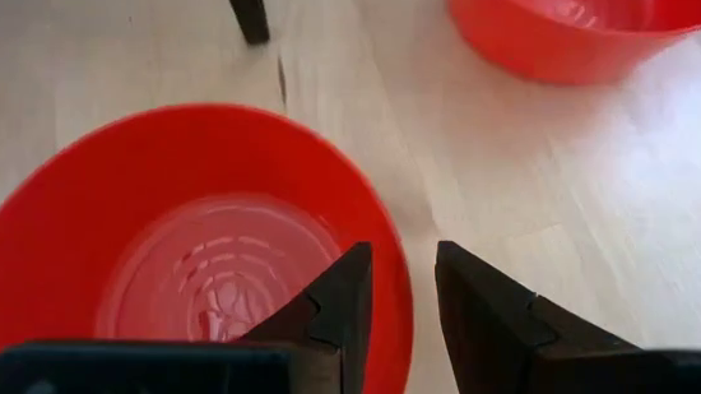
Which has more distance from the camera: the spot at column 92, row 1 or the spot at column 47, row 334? That would be the spot at column 92, row 1.
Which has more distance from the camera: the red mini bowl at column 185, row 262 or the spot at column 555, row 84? That would be the spot at column 555, row 84.
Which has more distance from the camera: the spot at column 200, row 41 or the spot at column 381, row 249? That would be the spot at column 200, row 41.
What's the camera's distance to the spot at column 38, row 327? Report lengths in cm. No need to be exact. Around 12cm.
